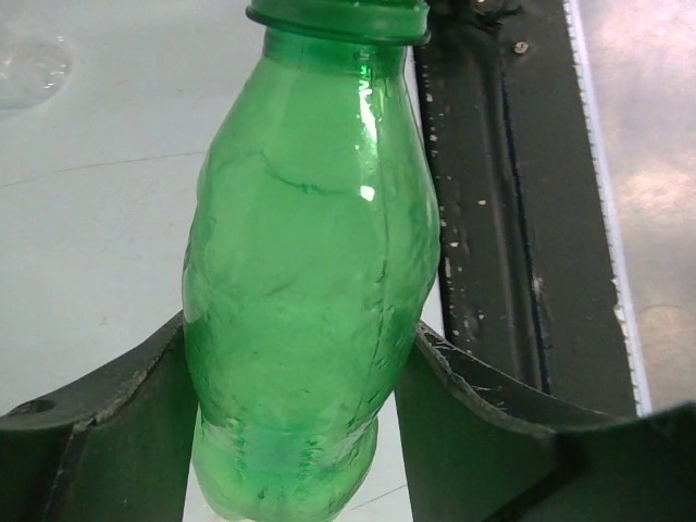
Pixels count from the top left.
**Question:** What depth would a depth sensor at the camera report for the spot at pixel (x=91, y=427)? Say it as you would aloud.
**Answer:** six centimetres

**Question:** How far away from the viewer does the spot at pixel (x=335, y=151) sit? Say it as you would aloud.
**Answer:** eight centimetres

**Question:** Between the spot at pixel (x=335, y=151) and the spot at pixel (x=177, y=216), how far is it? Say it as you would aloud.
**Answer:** twenty-eight centimetres

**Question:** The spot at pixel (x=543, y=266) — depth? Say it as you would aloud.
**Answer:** thirty-five centimetres

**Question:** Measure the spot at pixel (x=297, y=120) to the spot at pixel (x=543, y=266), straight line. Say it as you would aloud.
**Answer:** thirty centimetres

